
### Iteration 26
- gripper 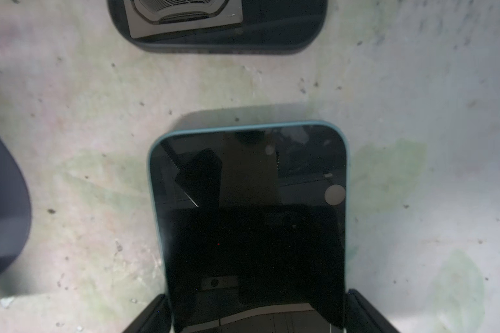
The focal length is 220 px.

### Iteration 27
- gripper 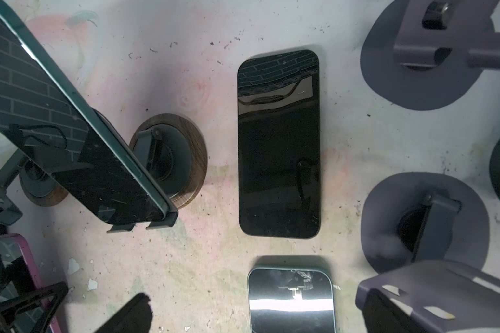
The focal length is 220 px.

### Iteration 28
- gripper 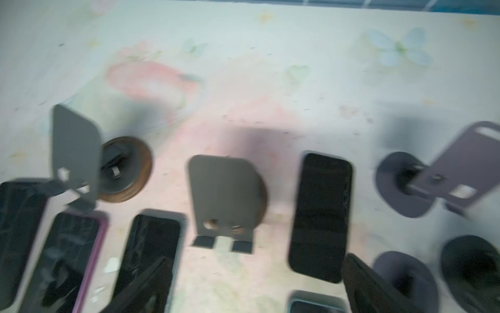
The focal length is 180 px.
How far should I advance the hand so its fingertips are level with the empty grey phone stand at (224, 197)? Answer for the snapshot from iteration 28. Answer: 7.6 centimetres in the pointing direction.
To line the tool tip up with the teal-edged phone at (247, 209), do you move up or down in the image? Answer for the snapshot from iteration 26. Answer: Head up to aim at the teal-edged phone at (247, 209).
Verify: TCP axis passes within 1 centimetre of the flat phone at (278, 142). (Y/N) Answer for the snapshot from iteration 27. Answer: N
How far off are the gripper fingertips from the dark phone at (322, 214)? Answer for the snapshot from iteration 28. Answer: That's about 16.8 centimetres.
